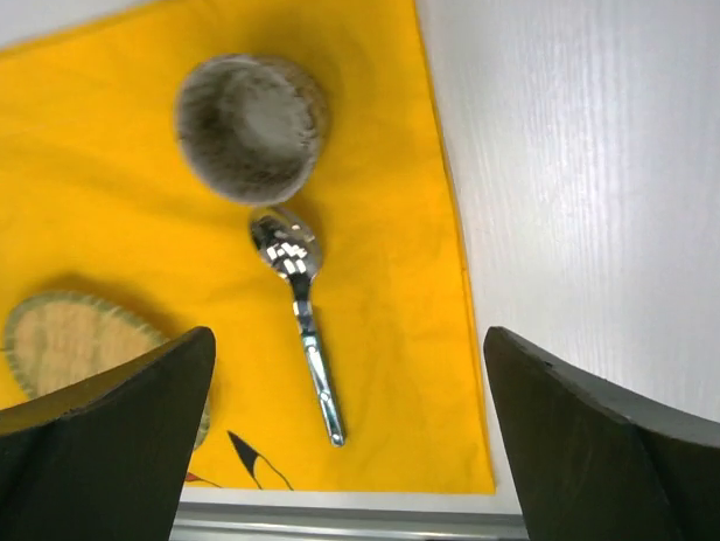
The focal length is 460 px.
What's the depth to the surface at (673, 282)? 9.5 in
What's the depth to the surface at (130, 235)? 11.5 in
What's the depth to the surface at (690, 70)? 7.5 in
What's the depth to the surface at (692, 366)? 10.4 in
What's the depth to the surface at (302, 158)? 9.1 in
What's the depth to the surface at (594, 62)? 7.7 in
